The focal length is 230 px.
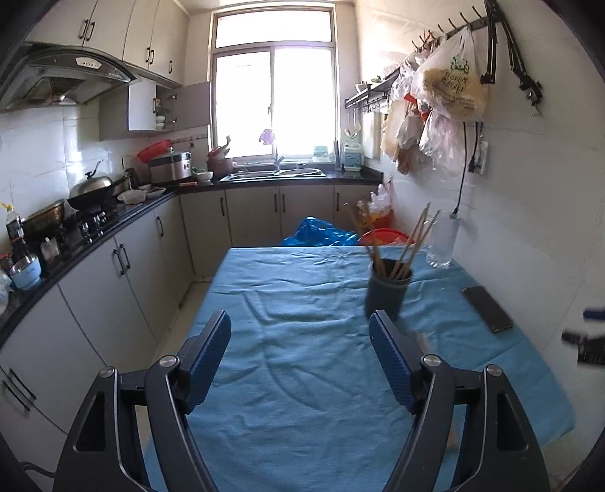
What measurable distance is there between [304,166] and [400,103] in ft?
3.501

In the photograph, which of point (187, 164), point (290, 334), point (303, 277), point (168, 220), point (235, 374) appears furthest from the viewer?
point (187, 164)

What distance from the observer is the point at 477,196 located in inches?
24.75

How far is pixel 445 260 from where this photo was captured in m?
0.598

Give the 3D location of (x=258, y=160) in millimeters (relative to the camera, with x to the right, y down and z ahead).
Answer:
(-390, -853, 2016)

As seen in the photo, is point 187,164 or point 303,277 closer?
point 303,277

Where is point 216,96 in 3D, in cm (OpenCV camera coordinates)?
(-78.9, -145.0, 170.4)

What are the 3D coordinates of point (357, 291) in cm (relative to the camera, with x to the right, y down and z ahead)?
(12.8, 8.9, 50.8)

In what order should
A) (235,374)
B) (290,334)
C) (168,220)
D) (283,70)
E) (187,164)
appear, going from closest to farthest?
(235,374) → (290,334) → (168,220) → (187,164) → (283,70)

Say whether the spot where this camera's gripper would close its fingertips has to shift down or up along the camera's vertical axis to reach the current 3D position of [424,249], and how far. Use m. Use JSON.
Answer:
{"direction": "up", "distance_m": 0.043}

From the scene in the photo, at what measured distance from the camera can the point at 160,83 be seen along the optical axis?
1254 mm

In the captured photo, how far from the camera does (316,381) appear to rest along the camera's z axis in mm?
307

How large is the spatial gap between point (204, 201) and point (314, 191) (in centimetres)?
77.2

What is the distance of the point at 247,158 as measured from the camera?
200.3 centimetres

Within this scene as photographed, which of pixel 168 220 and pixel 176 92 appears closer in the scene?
pixel 168 220

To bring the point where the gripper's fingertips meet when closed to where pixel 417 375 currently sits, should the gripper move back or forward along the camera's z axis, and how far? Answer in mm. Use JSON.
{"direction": "back", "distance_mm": 62}

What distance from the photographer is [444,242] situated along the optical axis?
574mm

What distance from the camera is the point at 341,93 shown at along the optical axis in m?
1.687

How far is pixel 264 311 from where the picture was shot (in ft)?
1.476

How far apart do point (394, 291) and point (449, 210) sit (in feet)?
2.201

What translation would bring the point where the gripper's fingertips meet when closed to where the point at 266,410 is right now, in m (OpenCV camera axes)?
(-0.047, 0.178, 0.128)

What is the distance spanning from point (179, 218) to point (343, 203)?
46.13 inches

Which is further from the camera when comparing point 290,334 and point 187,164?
point 187,164

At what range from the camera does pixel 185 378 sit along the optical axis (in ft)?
0.219

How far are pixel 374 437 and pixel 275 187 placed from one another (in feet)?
4.858

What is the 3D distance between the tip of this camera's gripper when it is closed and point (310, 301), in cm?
36.0

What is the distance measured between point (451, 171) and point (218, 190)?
4.534ft
